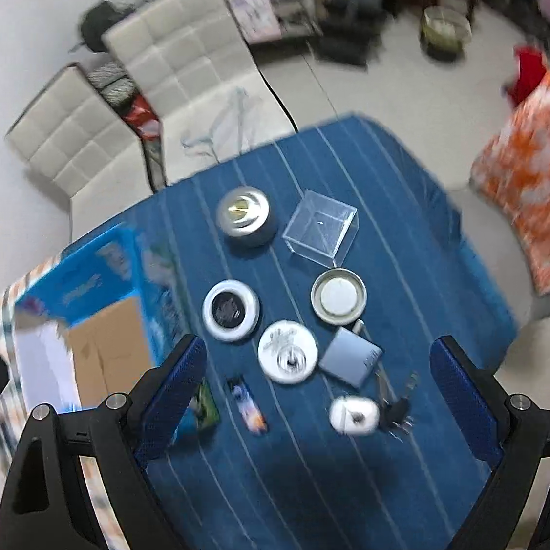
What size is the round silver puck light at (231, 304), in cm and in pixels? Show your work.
Physical size: about 8.0 cm
Edges: (231, 280), (231, 342)
Apparent size = 342 - 280 = 62 px
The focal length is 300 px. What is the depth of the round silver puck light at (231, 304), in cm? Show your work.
Depth = focal length * physical size / apparent size = 300 * 8.0 / 62 = 38.7 cm
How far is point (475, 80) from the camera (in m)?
1.299
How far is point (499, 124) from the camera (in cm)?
120.9
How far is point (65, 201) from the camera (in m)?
1.028
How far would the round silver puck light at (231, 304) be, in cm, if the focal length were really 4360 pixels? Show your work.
Depth = focal length * physical size / apparent size = 4360 * 8.0 / 62 = 562.6 cm
